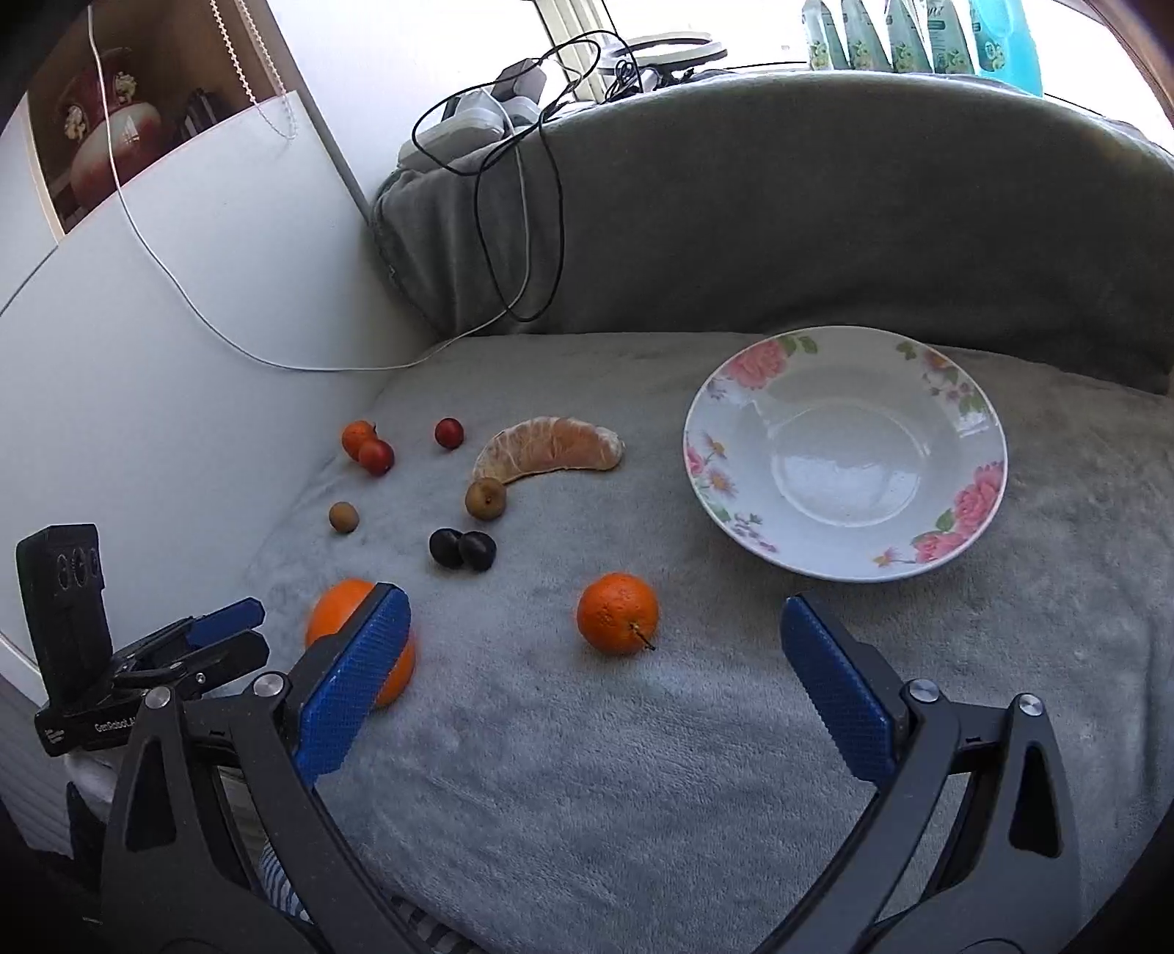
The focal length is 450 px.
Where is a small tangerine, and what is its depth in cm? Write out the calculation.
Location: (618, 613)
Edges: (576, 614), (660, 614)
Size in pixels = 660 − 576 = 84 px
True size ≈ 3.7 cm
Depth = focal length × true size ÷ size in pixels = 450 × 3.7 ÷ 84 = 19.8 cm
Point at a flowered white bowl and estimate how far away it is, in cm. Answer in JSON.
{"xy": [734, 456], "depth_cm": 23.5}
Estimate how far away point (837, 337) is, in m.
0.254
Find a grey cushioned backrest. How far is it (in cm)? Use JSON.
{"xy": [806, 220], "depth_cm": 25.9}
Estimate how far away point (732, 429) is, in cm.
24.6
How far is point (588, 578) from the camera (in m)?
0.235
